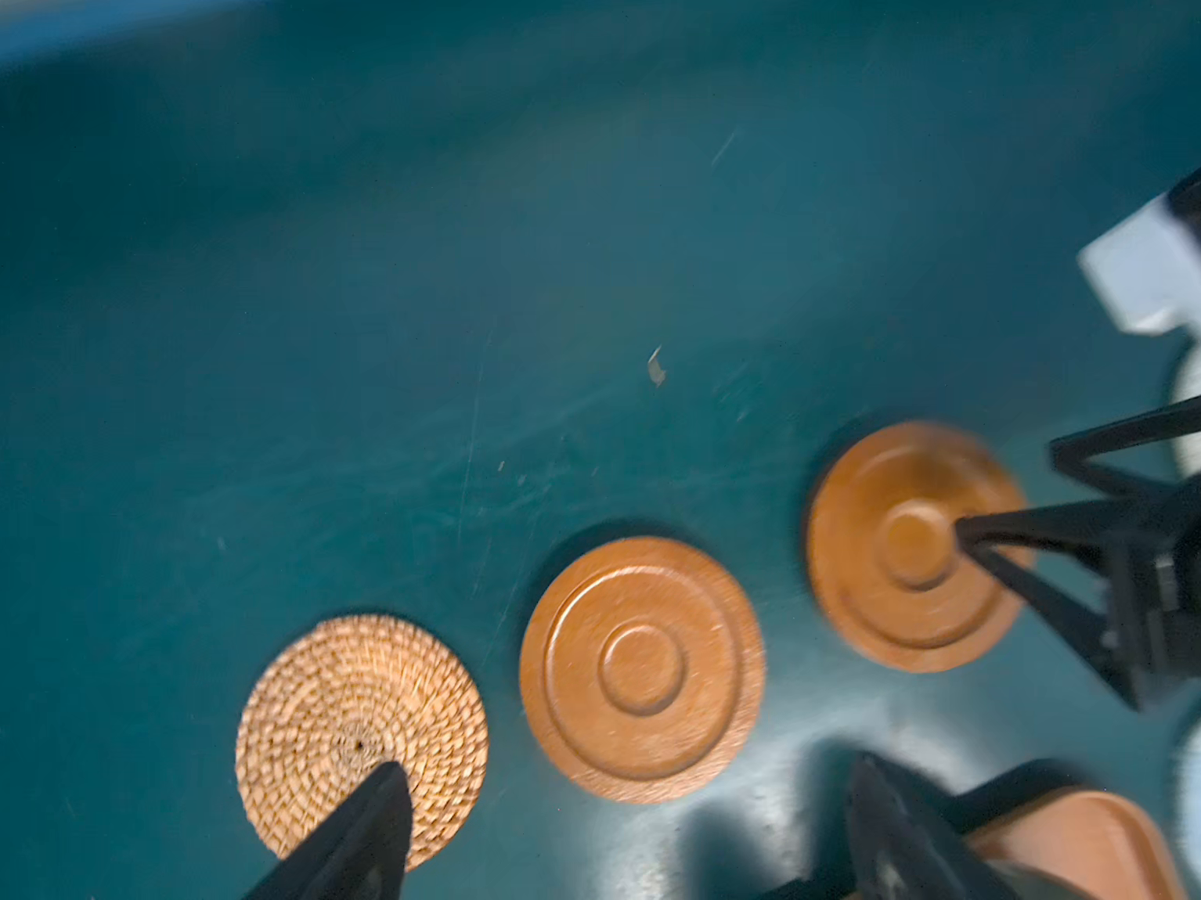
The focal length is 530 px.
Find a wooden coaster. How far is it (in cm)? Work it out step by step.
Position in the image: (367, 696)
Edges: (240, 727), (487, 752)
Apparent size = √((487 - 240)² + (752 - 727)²) = 248 px
True size ≈ 10.9 cm
Depth = focal length · true size / apparent size = 530 · 10.9 / 248 = 23.3 cm
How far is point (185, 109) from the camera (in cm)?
25.2
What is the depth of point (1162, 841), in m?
0.260
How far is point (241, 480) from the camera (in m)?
0.242
